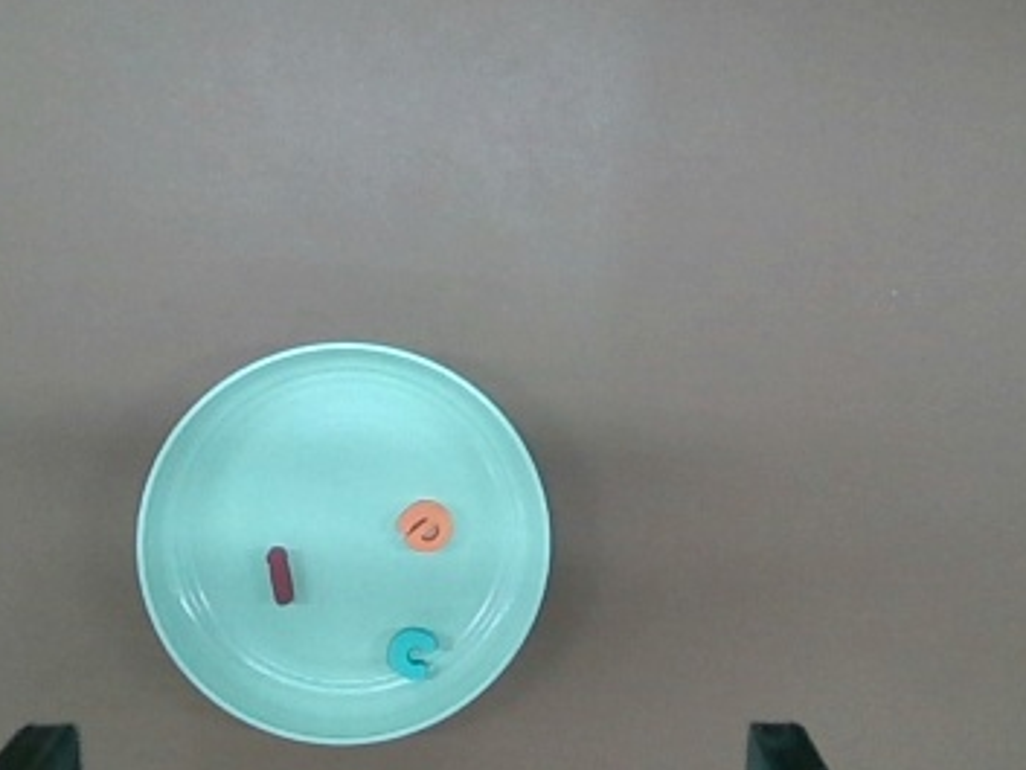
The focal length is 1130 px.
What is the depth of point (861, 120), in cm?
57.4
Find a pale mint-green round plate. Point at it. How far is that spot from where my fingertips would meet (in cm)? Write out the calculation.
Where the fingertips would meet: pixel (418, 749), depth ~ 16.4 cm
Pale mint-green round plate: pixel (300, 457), depth ~ 55.9 cm
Forward = object depth - fingertip depth = 55.9 - 16.4 = 39.5 cm
Right of the fingertips ~ -8.3 cm
Down from the fingertips ~ 0.4 cm
Straight-line distance = sqrt(forward**2 + right**2 + down**2) = sqrt(39.5**2 + (-8.3)**2 + 0.4**2) = 40.4 cm
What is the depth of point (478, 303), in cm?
56.6
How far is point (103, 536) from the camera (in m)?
0.559
